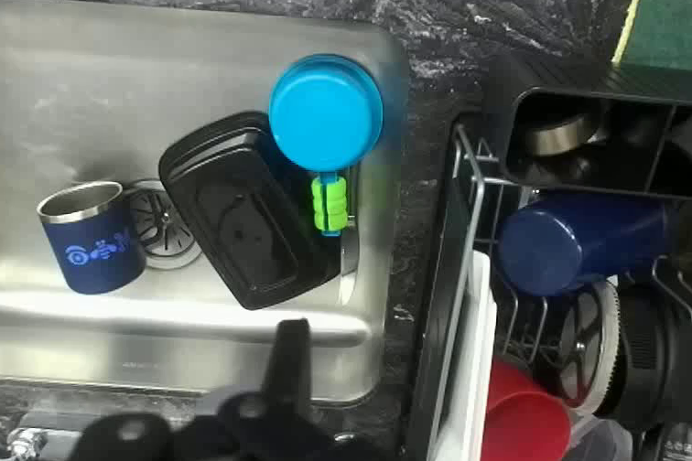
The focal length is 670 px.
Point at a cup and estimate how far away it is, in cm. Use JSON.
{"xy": [84, 215], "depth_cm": 67.4}
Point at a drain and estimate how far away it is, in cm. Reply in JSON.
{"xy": [162, 230], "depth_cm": 76.1}
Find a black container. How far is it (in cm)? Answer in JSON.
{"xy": [235, 185], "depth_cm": 69.5}
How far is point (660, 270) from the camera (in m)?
0.496
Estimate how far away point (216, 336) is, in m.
0.809
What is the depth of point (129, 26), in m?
0.645
